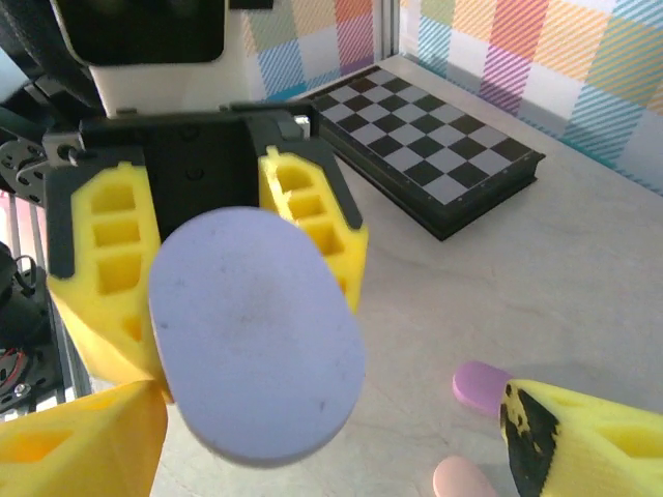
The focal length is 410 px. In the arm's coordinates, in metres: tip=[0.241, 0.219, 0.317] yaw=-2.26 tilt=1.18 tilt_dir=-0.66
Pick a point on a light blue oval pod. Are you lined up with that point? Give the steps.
Light blue oval pod: pixel (261, 346)
Where the gripper would land if lowered straight down: (333, 403)
Gap right in the picture: about -0.012 m
Gap up in the picture: about 0.003 m
Picture right, in the arm's axes = (cos(yaw), sin(yaw)) = (cos(-2.26), sin(-2.26)) = (-0.636, -0.772)
Picture up, in the arm's axes = (-sin(yaw), cos(yaw)) = (0.772, -0.636)
Move = gap right * picture right + gap up * picture up = -0.012 * (-0.636, -0.772) + 0.003 * (0.772, -0.636) = (0.010, 0.007) m
Target = tip + move = (0.241, 0.219) + (0.010, 0.007) = (0.251, 0.226) m
Distance to move = sqrt(0.010^2 + 0.007^2) = 0.012 m
Lined up (within 0.02 m)? 0.012 < 0.02, so yes
